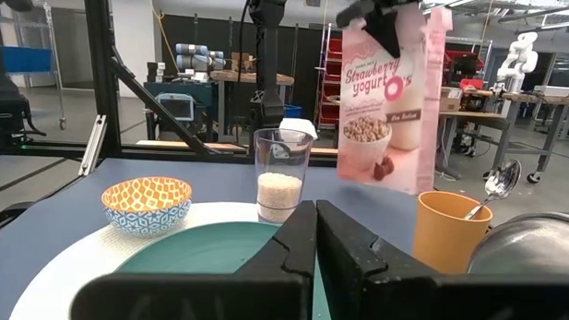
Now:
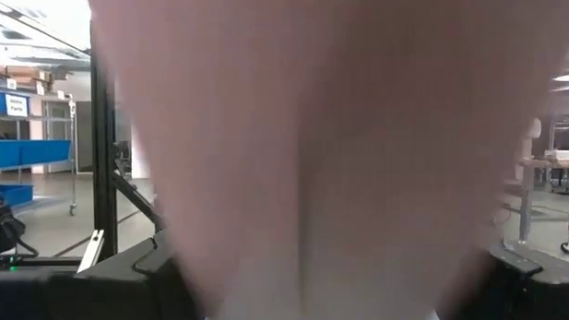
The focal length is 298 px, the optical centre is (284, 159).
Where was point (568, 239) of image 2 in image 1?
[535, 170]
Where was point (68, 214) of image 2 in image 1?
[58, 127]
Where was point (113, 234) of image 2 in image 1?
[116, 122]
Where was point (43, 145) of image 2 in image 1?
[21, 52]
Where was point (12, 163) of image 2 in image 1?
out of view
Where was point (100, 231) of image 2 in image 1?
[102, 116]
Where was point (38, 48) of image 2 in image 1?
out of view
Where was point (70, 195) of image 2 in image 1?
[57, 109]
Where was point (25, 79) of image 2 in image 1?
out of view
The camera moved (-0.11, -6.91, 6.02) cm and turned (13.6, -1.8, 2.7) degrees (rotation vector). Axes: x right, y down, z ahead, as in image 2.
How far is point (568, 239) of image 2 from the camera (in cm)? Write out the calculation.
Match in image 1: (535, 170)
Lens distortion: small
With the camera's turn undone = (535, 170) rotated by (-13.6, 1.8, -2.7) degrees = (562, 231)
Parallax in y = 231 − 239 = -8 px, too small to triangulate
Depth ≈ 325.0 cm
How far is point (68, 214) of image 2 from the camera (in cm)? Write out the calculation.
Match in image 1: (58, 127)
Lens distortion: small
With the camera's turn undone = (58, 127) rotated by (-13.6, 1.8, -2.7) degrees = (71, 208)
Parallax in y = 208 − 214 = -6 px, too small to triangulate
Depth ≈ 382.4 cm
